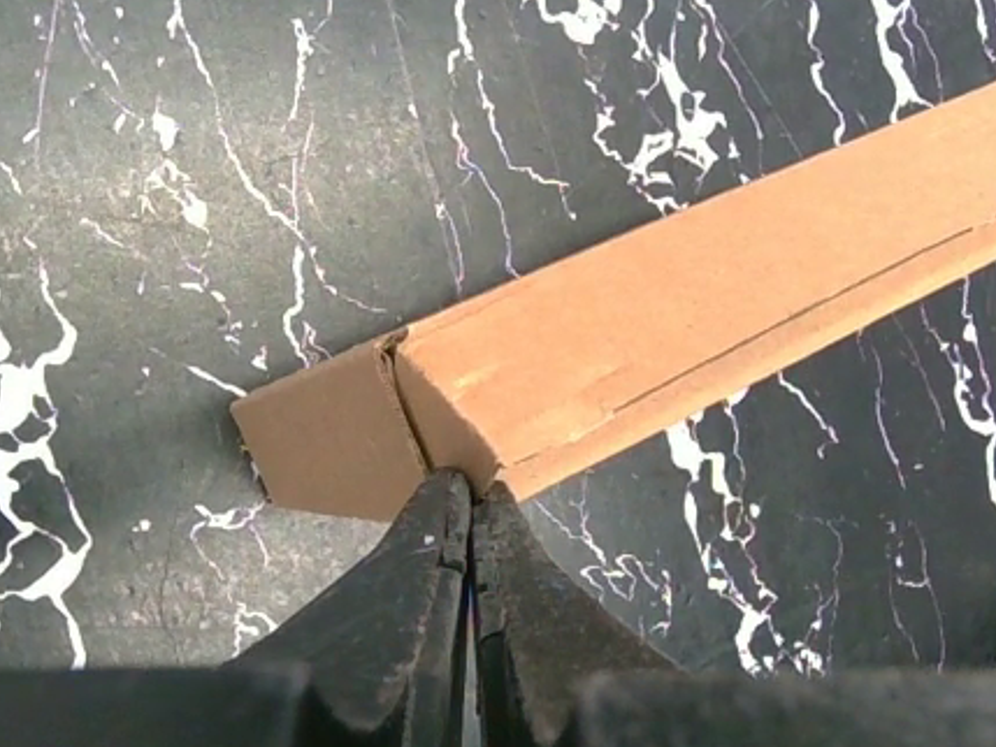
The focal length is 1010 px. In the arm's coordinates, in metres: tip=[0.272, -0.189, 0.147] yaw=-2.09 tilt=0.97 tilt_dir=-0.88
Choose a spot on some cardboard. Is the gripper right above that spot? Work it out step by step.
Cardboard: pixel (565, 363)
Spot straight below the gripper: (322, 463)
Error right in the picture ≈ 0.021 m
Error up in the picture ≈ 0.020 m
Picture right, in the arm's axes = (cos(yaw), sin(yaw)) = (cos(-2.09), sin(-2.09)) = (-0.496, -0.868)
Picture up, in the arm's axes = (-sin(yaw), cos(yaw)) = (0.868, -0.496)
Move = error right · picture right + error up · picture up = 0.021 · (-0.496, -0.868) + 0.020 · (0.868, -0.496) = (0.007, -0.028) m
New position = tip + move = (0.272, -0.189) + (0.007, -0.028) = (0.279, -0.217) m
Length of the move = √(0.007² + (-0.028)²) = 0.029 m
Lined up (within 0.02 m)? 0.029 ≥ 0.02, so no
